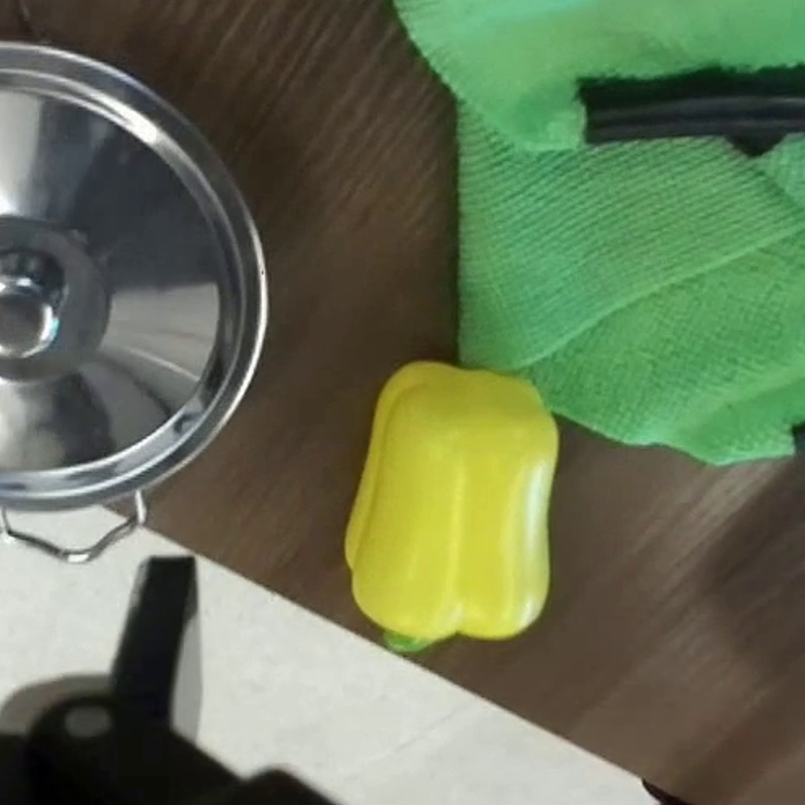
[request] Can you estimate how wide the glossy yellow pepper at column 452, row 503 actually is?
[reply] 4.4 cm.
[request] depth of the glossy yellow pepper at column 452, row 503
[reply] 25.2 cm.
